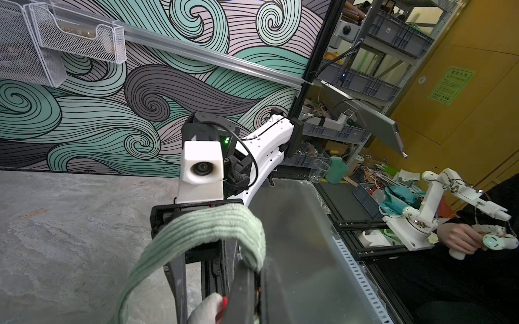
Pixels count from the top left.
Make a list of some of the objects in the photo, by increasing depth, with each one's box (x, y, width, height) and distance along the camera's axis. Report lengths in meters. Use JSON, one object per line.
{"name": "white mesh basket", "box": [29, 2, 97, 62], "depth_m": 0.401}
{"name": "gray plastic crate", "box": [398, 24, 36, 34], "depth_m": 1.865}

